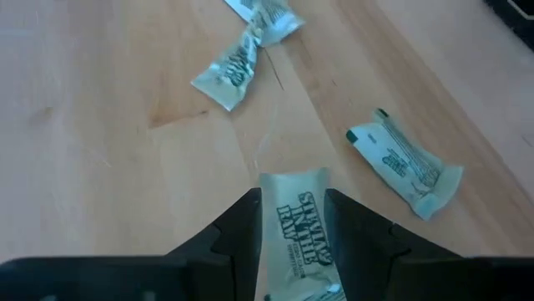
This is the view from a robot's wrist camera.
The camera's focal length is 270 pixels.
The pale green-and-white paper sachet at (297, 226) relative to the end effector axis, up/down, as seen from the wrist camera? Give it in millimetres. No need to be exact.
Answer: down: 18
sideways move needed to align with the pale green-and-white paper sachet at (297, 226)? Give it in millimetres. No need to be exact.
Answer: right: 3
